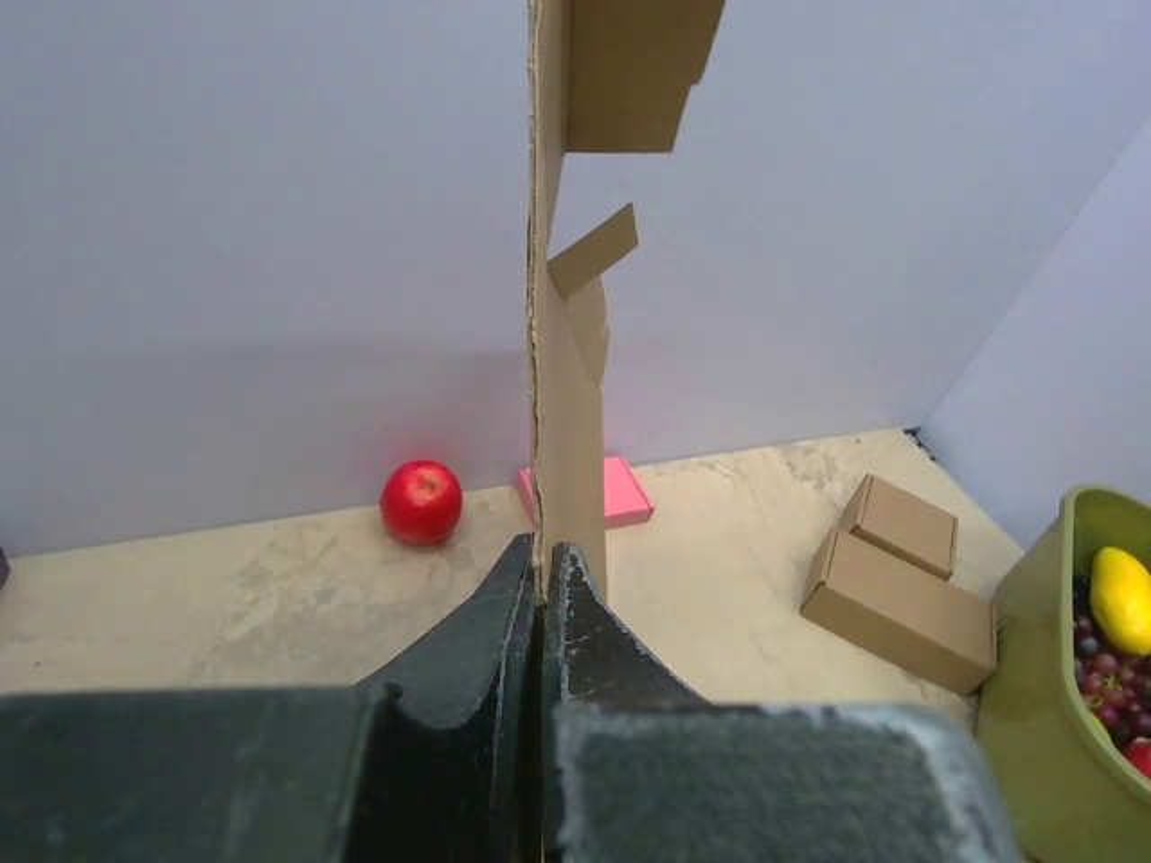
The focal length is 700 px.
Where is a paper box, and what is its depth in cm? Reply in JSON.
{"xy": [865, 594], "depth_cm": 70.0}
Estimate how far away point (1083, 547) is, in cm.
76.3
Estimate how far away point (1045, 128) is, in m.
0.72
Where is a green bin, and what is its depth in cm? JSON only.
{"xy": [1072, 791], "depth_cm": 51.9}
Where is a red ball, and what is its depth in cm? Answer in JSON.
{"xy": [421, 502], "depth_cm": 63.5}
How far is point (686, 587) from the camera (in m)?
0.72
